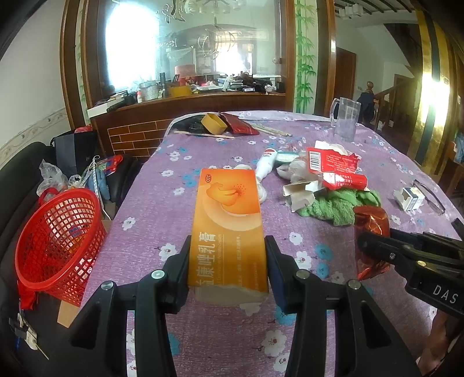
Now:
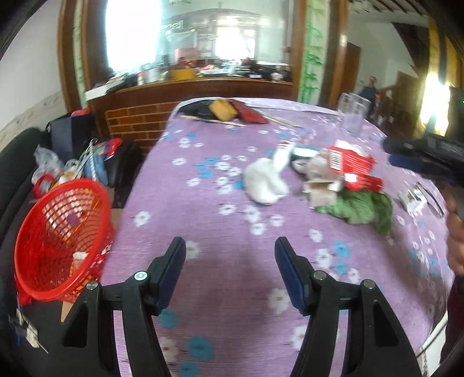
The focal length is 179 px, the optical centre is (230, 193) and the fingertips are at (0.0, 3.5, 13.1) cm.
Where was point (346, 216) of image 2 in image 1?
[329, 217]
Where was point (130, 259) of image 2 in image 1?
[114, 257]
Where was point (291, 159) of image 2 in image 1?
[274, 166]
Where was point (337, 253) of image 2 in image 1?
[319, 255]
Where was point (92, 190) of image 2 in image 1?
[90, 200]
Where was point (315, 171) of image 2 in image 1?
[296, 175]
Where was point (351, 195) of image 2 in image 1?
[333, 195]
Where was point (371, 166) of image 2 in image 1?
[356, 164]
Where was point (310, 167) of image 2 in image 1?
[290, 171]
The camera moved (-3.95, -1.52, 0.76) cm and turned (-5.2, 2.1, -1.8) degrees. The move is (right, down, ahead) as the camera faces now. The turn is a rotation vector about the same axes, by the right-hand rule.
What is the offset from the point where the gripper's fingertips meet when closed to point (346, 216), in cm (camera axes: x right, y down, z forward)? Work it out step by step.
Match in image 1: (329, 217)
Lens distortion: too large to triangulate
Depth by eye ≈ 21.3 cm
Right of the camera ≈ 16.5 cm
Down from the camera ≈ 3.2 cm
From the fingertips = (right, down, depth) − fingertips = (16.5, 3.2, 21.3) − (0.0, 3.5, 13.1) = (16.5, -0.3, 8.2) cm
Would the fingertips close on that exact spot? no
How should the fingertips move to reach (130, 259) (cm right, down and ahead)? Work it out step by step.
Match in image 1: (114, 257)
Lens distortion: too large to triangulate
Depth by eye ≈ 17.3 cm
Right of the camera ≈ -11.6 cm
Down from the camera ≈ 7.5 cm
From the fingertips = (right, down, depth) − fingertips = (-11.6, 7.5, 17.3) − (0.0, 3.5, 13.1) = (-11.6, 4.0, 4.2) cm
Would the fingertips close on that exact spot? no
